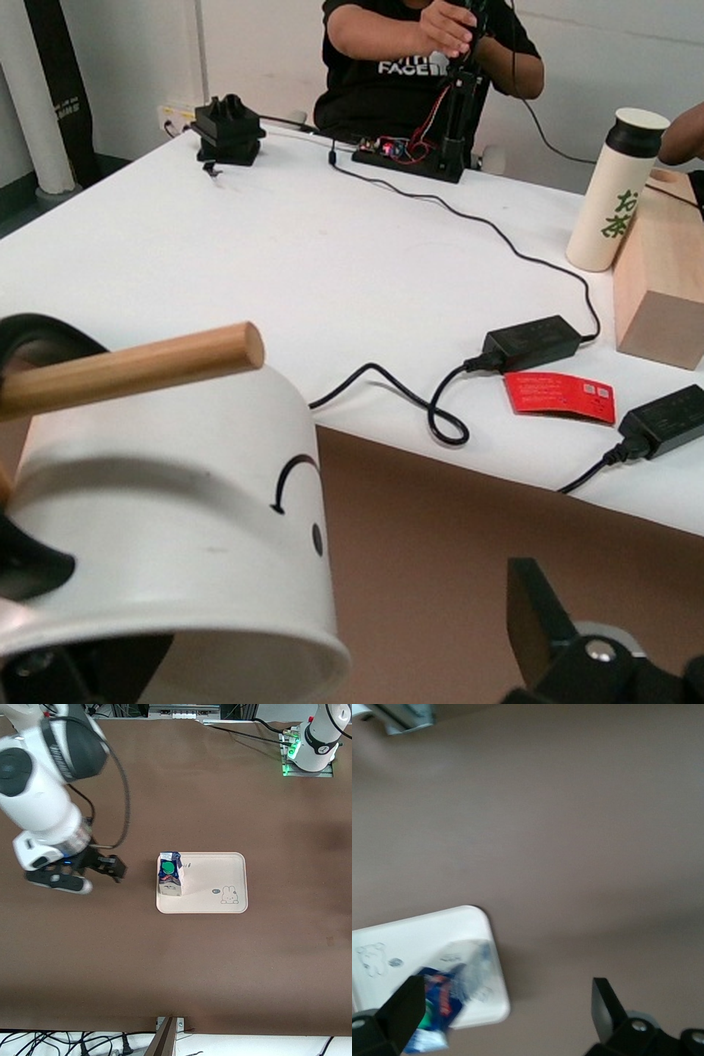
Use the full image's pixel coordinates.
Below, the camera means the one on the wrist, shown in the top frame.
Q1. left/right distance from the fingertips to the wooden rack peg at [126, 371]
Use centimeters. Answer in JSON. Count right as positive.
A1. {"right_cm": -4.0}

